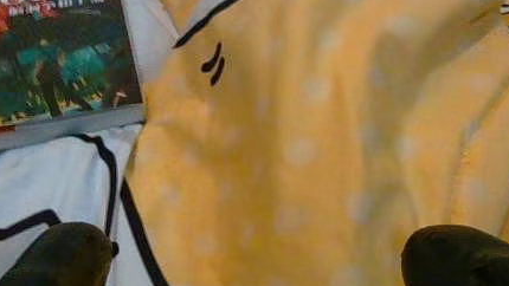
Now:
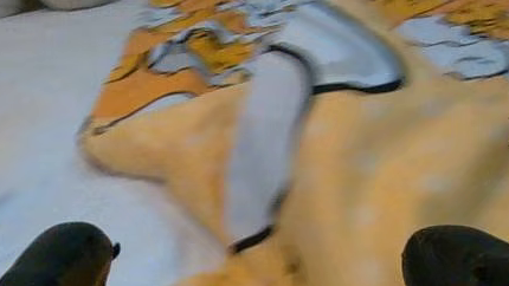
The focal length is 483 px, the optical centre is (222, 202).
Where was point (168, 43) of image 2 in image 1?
out of view
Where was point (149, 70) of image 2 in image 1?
out of view
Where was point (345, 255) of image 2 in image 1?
[303, 77]
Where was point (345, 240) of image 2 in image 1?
[307, 63]
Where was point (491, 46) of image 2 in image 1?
out of view
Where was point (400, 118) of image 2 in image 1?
out of view
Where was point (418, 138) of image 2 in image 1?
out of view
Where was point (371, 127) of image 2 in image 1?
out of view
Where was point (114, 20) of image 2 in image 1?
out of view
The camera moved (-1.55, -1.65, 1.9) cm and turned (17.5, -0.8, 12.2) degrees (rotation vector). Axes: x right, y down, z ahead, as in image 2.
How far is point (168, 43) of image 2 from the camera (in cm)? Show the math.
Same point in image 1: out of view, so can't triangulate
Estimated depth: about 63.2 cm
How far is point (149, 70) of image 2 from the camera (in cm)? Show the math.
Same point in image 1: out of view, so can't triangulate
Estimated depth: about 56.5 cm
